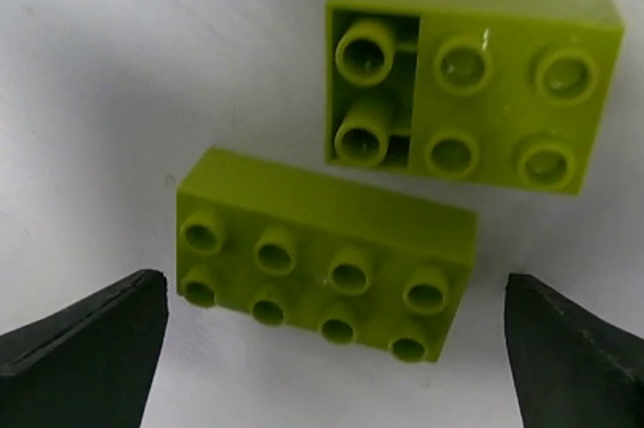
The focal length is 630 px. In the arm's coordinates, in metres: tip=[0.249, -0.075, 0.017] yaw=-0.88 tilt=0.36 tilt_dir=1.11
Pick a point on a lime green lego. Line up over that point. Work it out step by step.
Lime green lego: at (463, 80)
Where the gripper would land: (332, 286)
Error right in the image: about 0.026 m
Error up in the image: about 0.058 m
Image right, in the arm's axes = (cos(yaw), sin(yaw)) = (cos(-0.88), sin(-0.88)) = (0.637, -0.771)
Image up, in the arm's axes = (-sin(yaw), cos(yaw)) = (0.771, 0.637)
Move = error right * image right + error up * image up = 0.026 * (0.637, -0.771) + 0.058 * (0.771, 0.637) = (0.061, 0.017) m
New position = tip + move = (0.249, -0.075) + (0.061, 0.017) = (0.310, -0.058) m
Distance to move = sqrt(0.061^2 + 0.017^2) = 0.063 m
Lined up before moving (within 0.02 m)? 0.063 >= 0.02, so no
